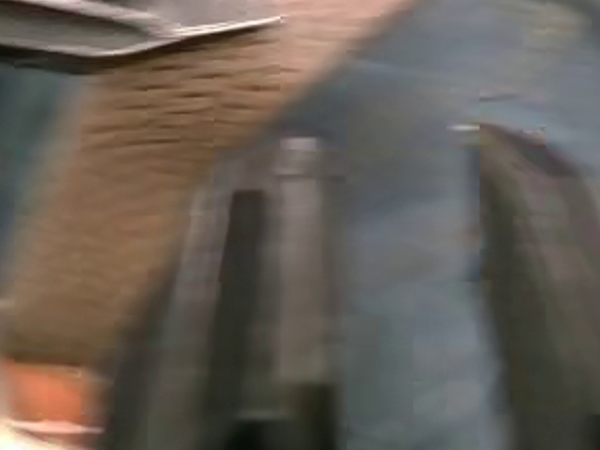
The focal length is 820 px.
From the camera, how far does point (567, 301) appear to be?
2.60 inches

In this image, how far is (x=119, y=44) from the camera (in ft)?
0.50

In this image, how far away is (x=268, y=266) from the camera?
70 millimetres

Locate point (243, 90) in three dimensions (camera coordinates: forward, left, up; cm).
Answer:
(16.0, 1.1, 2.7)

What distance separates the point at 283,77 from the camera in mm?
160

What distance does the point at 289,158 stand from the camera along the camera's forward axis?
0.08 meters

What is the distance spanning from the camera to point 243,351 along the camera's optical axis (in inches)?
2.53

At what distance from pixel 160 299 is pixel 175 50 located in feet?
0.33

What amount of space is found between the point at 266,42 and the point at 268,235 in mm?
95

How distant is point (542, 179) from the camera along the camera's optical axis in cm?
7.8

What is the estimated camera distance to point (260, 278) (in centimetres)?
6.9

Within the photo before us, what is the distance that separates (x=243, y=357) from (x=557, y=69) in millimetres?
196

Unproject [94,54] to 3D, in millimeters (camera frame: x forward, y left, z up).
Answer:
(154, 39, 32)

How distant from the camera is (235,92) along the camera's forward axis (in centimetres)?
16.0

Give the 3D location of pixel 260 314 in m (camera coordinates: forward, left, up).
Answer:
(0.066, 0.003, -0.007)

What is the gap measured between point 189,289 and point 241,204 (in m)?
0.01
